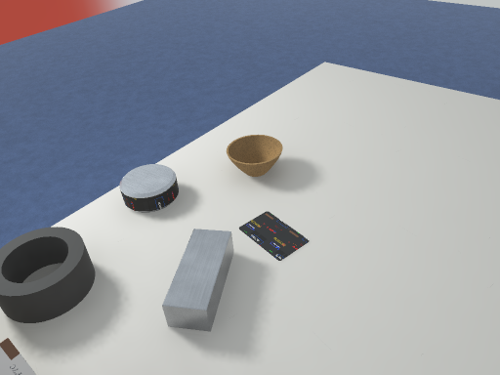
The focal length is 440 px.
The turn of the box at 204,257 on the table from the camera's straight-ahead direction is 13°.
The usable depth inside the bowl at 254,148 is 39 millimeters.
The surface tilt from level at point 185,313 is 90°.
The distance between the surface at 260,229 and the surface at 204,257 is 114 millimeters.
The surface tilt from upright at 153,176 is 90°.
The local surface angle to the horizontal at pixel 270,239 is 0°.
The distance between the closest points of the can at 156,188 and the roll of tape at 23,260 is 100 millimeters.
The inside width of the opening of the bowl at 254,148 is 83 millimeters.
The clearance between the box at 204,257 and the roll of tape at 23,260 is 115 millimeters.
